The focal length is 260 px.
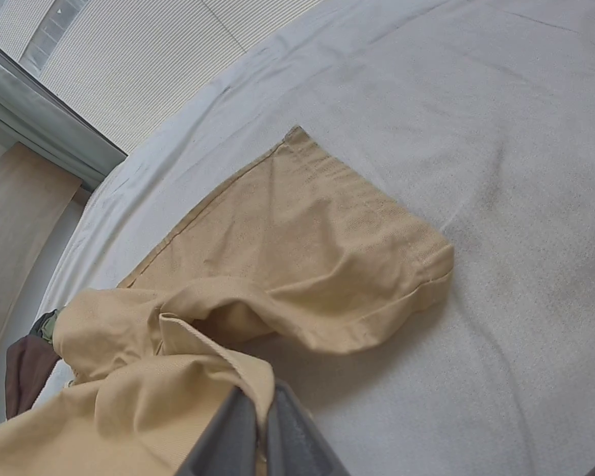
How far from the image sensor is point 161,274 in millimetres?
283

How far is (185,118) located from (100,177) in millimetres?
702

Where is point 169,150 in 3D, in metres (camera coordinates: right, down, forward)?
(-0.310, -0.218, 0.584)

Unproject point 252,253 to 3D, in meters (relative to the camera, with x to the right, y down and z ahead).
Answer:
(-0.037, 0.013, 0.217)

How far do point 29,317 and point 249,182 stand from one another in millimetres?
1004

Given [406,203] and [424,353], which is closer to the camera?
[424,353]

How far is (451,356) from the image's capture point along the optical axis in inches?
4.41

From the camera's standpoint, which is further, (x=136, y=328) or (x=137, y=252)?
(x=137, y=252)

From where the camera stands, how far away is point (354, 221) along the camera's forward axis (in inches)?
6.15

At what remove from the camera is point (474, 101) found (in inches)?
7.09

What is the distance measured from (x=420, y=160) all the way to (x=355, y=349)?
0.447 feet

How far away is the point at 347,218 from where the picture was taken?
0.161 m

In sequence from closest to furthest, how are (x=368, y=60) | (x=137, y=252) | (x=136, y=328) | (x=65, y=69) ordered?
(x=136, y=328) < (x=368, y=60) < (x=137, y=252) < (x=65, y=69)

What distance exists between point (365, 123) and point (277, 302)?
0.189 meters

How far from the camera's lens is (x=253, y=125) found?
1.208ft

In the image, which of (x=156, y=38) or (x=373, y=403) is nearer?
(x=373, y=403)

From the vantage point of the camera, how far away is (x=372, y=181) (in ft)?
0.634

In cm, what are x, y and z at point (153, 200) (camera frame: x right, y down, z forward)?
(-26.6, -7.1, 44.2)

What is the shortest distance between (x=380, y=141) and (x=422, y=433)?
0.669 ft

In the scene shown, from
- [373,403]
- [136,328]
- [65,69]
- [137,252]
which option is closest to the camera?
[373,403]

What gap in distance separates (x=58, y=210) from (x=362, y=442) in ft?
4.375

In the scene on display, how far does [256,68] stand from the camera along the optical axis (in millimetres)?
575

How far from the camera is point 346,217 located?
0.161m
